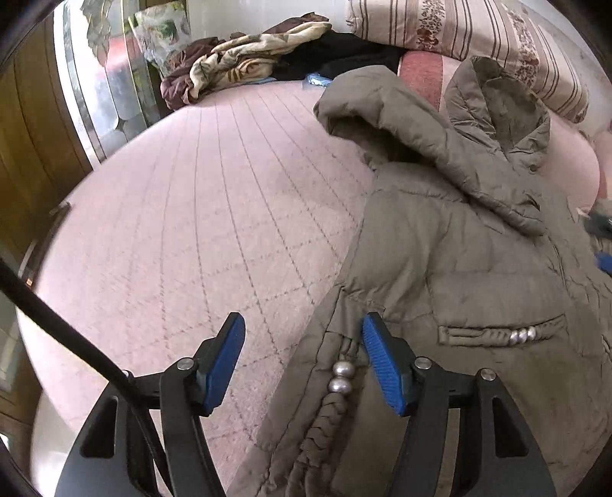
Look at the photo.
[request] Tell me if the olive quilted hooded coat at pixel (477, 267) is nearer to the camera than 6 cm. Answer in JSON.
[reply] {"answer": false}
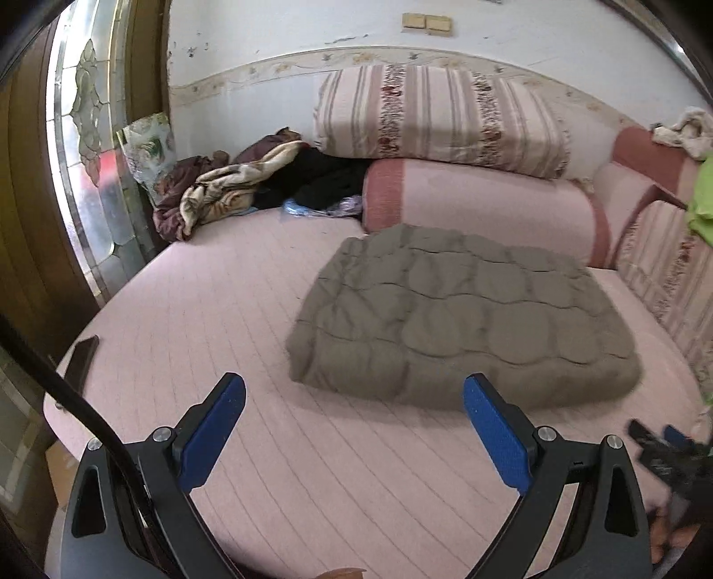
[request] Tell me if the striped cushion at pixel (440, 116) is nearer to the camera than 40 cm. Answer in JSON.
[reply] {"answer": false}
